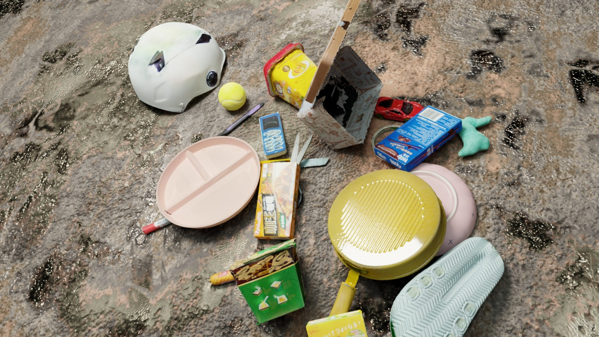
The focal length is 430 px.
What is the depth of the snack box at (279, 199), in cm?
84.1
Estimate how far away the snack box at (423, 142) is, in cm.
83.8
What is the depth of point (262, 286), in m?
0.67
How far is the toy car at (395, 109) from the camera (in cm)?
91.4
